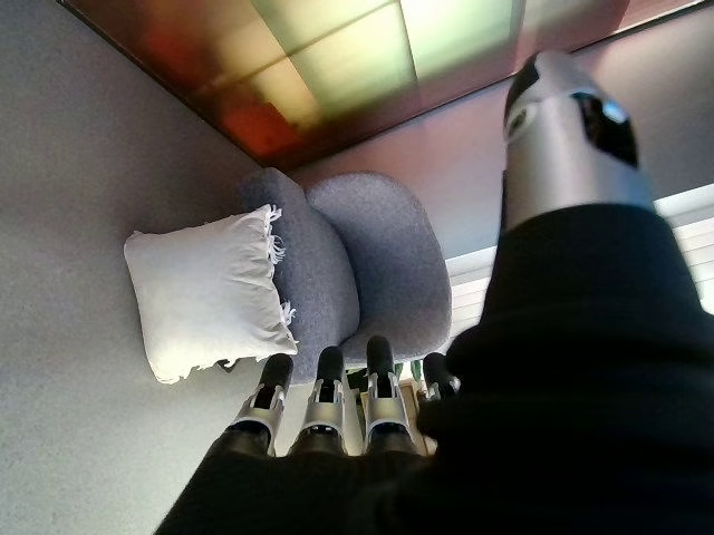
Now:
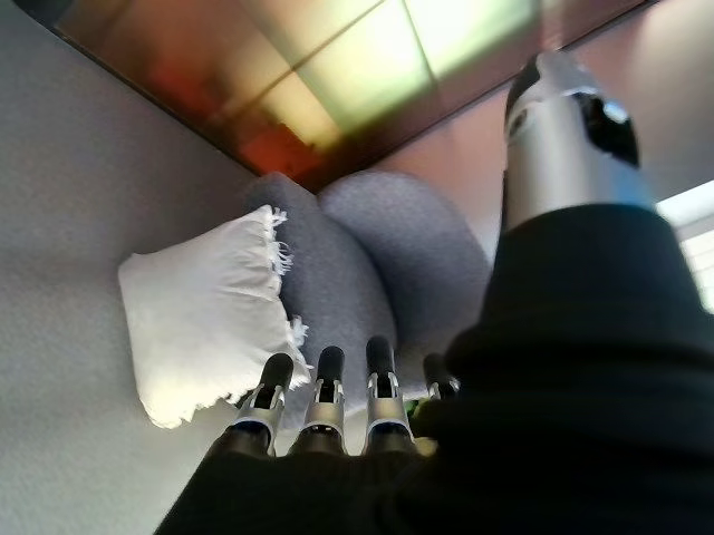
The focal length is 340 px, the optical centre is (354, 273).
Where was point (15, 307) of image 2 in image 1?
[43, 282]
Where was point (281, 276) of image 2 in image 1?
[274, 265]
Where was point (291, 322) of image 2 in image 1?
[283, 305]
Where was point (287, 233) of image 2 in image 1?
[281, 228]
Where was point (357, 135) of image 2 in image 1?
[339, 120]
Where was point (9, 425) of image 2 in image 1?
[49, 383]
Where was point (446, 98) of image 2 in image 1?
[425, 97]
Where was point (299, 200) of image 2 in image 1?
[291, 195]
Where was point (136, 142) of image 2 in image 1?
[131, 114]
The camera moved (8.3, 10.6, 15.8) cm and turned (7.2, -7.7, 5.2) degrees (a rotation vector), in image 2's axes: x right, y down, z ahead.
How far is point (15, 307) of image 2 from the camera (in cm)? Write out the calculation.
In image 1: (43, 282)
Lens distortion: small
Corrected for the turn = (43, 282) rotated by (-7.2, 7.7, -5.2) degrees = (118, 346)
Parallax in x = 118 − 15 = 103 px
Pixels from centre = 118 − 354 = -236 px
Depth = (focal length × move right − pixels from centre × move ahead) ÷ parallax = (340 × 8.3 − (-236) × 15.8) ÷ 103 = (2822 − (-3728.8)) ÷ 103 = 6550.8 ÷ 103 = 63.6 cm
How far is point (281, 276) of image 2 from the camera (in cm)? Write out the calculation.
In image 1: (274, 265)
Lens distortion: small
Corrected for the turn = (274, 265) rotated by (-7.2, 7.7, -5.2) degrees = (322, 313)
Parallax in x = 322 − 281 = 41 px
Pixels from centre = 322 − 354 = -32 px
Depth = (focal length × move right − pixels from centre × move ahead) ÷ parallax = (340 × 8.3 − (-32) × 15.8) ÷ 41 = (2822 − (-505.6)) ÷ 41 = 3327.6 ÷ 41 = 81.2 cm
